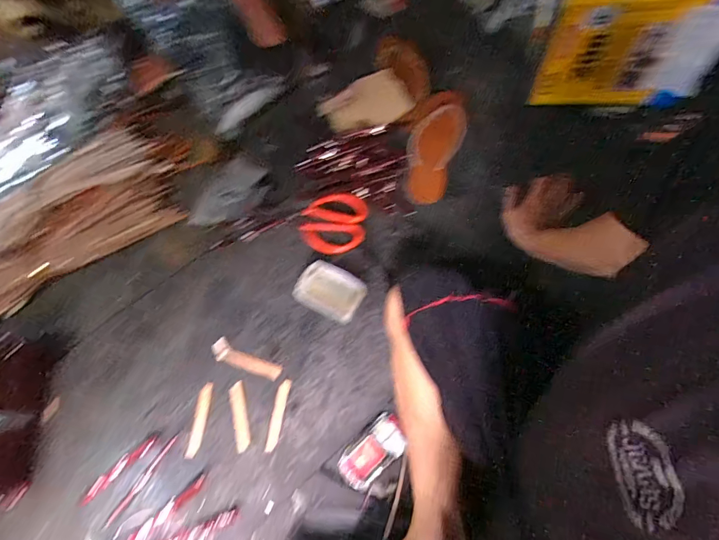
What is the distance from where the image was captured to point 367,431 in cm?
61.5

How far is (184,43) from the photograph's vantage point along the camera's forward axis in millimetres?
830

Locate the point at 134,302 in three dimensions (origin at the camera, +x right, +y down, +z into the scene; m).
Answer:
(-0.416, 0.059, 0.712)

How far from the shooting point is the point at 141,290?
28.27 inches

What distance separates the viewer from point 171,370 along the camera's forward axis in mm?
656

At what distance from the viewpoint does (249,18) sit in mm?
793

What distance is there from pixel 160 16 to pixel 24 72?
0.301m

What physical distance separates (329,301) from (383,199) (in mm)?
245

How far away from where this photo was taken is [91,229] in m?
0.768

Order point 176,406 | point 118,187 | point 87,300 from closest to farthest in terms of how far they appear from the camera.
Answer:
point 176,406
point 87,300
point 118,187

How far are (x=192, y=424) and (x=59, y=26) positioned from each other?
2.698 feet

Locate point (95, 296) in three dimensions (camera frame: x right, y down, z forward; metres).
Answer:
(-0.491, 0.049, 0.718)

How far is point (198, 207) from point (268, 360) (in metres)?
0.356

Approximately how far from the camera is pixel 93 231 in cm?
76.8

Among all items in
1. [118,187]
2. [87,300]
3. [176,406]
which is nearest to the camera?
[176,406]

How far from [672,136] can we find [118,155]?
42.91 inches

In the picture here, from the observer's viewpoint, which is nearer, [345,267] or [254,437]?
[254,437]

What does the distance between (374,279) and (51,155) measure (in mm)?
688

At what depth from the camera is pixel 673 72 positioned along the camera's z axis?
0.667 m

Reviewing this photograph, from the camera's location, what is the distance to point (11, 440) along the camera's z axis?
61.8 centimetres

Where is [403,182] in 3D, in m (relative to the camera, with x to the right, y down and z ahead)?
(0.087, -0.175, 0.766)

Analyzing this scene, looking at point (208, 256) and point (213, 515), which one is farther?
point (208, 256)

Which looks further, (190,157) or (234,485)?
(190,157)
